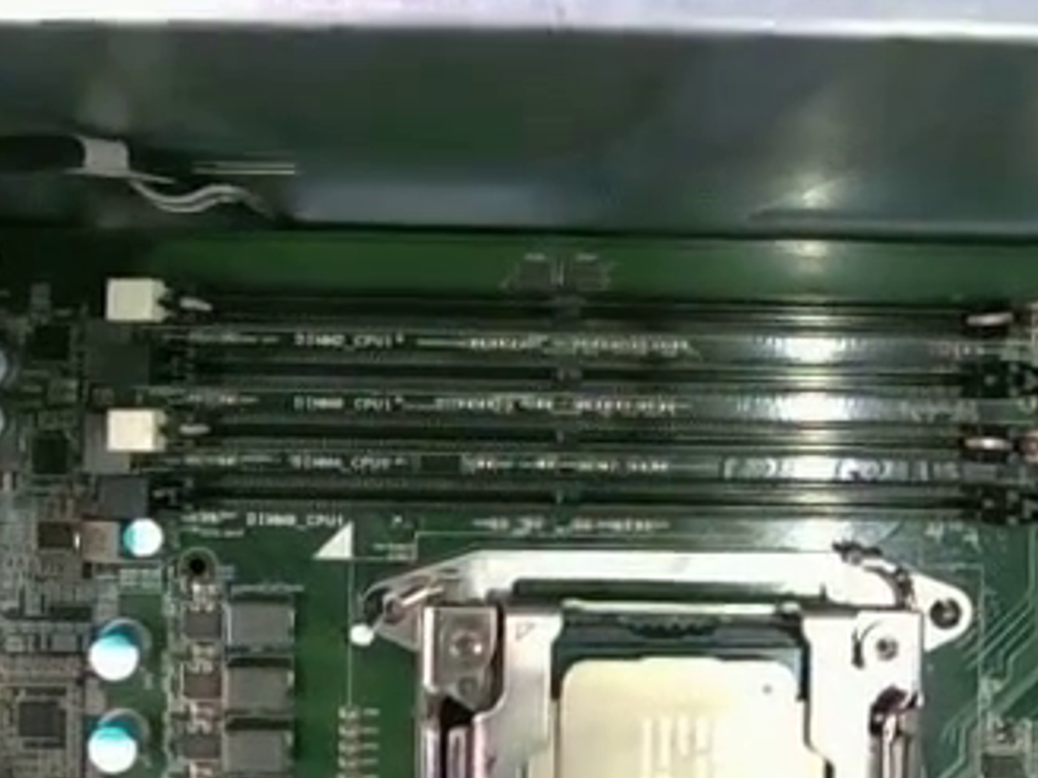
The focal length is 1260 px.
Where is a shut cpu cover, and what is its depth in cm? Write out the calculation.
Position in the image: (479, 757)
Edge pixels: (418, 765), (914, 770)
Span in the image = √((914 − 418)² + (770 − 765)²) = 496 px
Real span ≈ 8.2 cm
Distance from the camera = focal length × real span / span in the image = 1260 × 8.2 / 496 = 20.8 cm
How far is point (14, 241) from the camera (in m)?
0.21
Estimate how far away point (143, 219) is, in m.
0.20
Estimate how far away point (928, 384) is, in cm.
20.8
